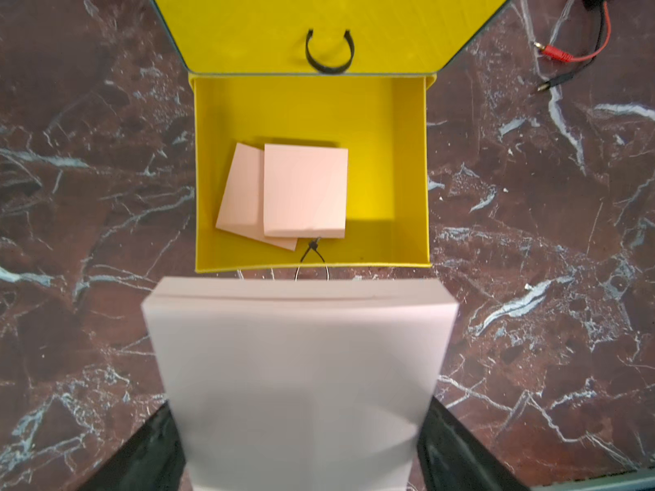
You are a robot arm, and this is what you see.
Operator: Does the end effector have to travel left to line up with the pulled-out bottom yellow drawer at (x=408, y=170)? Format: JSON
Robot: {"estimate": false}
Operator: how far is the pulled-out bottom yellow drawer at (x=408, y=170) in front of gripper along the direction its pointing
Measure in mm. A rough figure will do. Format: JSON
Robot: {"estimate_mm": 189}
